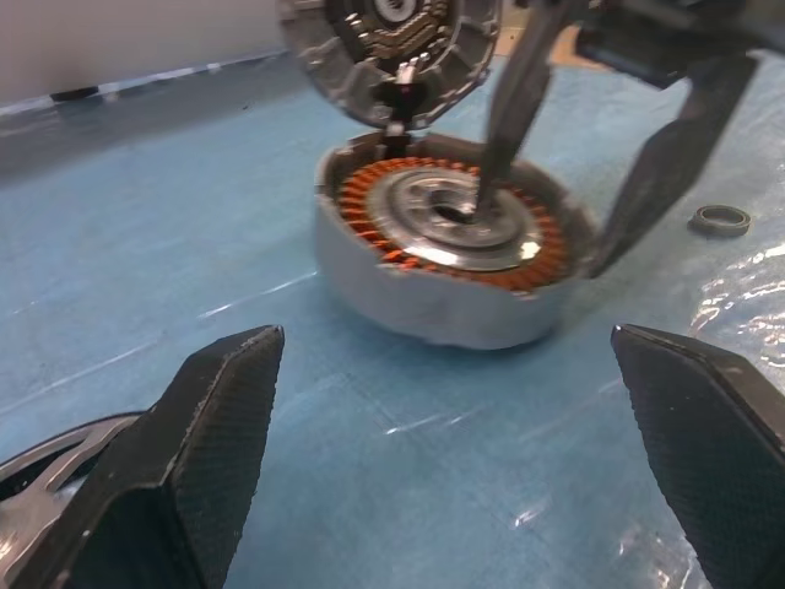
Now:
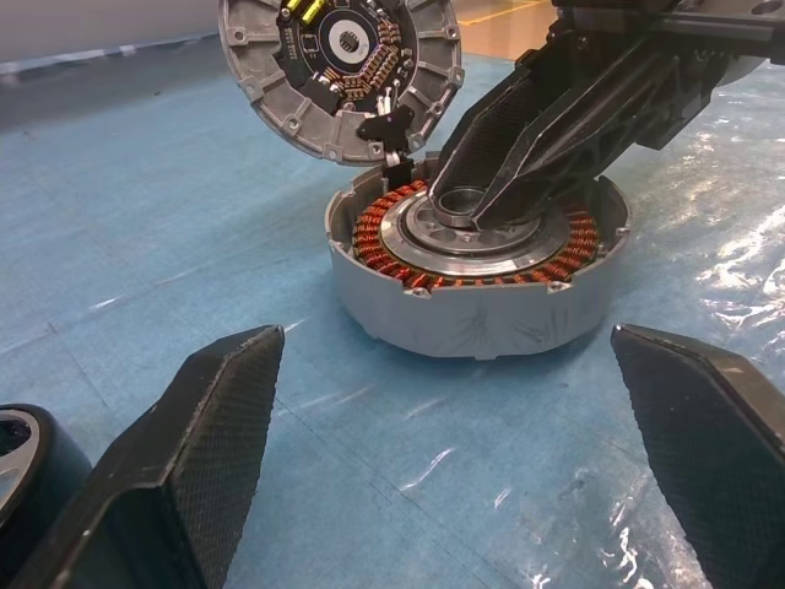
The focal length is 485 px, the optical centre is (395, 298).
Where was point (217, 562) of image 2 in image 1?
on the gripper
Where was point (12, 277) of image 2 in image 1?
[128, 285]
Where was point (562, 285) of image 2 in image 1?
moved
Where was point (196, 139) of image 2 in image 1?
[285, 152]
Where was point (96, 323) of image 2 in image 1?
[206, 331]
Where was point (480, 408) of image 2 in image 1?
[595, 433]
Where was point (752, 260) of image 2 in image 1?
out of view
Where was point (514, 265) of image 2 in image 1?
moved
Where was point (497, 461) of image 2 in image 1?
[618, 492]
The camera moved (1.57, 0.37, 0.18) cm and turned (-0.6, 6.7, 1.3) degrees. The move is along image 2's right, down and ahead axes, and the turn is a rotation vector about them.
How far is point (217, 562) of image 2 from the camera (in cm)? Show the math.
In image 1: it moves with the camera, so can't triangulate
Depth by eye: about 6.9 cm
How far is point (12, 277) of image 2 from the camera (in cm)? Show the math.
In image 1: (128, 285)
Lens distortion: too large to triangulate
Depth by eye: about 20.1 cm
